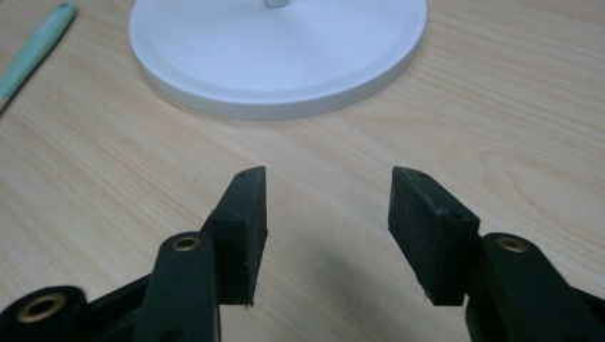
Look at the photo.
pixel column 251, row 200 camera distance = 7.7 cm.
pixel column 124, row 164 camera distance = 16.5 cm.
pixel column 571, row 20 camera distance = 21.7 cm.
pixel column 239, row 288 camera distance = 7.2 cm.
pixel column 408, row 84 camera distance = 18.8 cm.
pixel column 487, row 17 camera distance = 22.2 cm.
